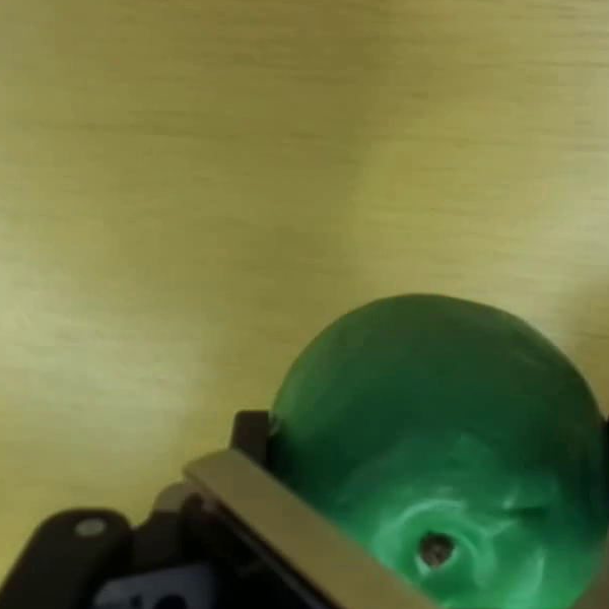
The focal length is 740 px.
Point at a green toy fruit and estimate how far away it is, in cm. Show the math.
Location: (429, 400)
Endpoints: (319, 333), (600, 561)
Apparent span = √((600 - 319)² + (561 - 333)²) = 362 px
Physical span ≈ 6.9 cm
Depth = focal length × physical span / apparent span = 740 × 6.9 / 362 = 14.1 cm
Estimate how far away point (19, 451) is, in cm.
35.8
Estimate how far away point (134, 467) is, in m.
0.356
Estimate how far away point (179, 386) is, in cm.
32.8
